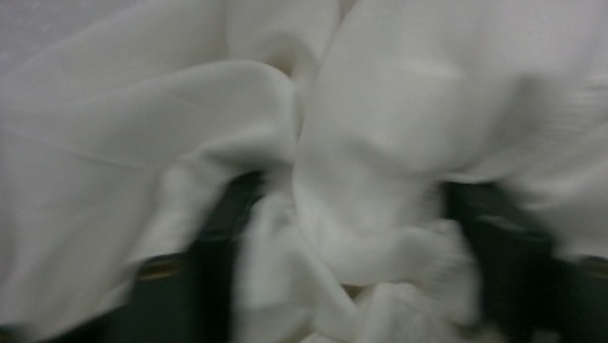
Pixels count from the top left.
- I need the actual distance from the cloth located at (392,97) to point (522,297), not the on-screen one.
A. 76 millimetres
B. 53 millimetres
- A
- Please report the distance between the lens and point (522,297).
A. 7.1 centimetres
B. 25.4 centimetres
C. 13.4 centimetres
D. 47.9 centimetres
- A
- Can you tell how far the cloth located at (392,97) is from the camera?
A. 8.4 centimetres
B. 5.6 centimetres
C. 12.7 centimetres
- C
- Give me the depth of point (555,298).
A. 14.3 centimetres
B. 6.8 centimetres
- B
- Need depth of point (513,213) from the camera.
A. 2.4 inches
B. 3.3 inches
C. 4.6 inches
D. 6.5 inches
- B
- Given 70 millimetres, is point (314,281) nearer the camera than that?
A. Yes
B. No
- B
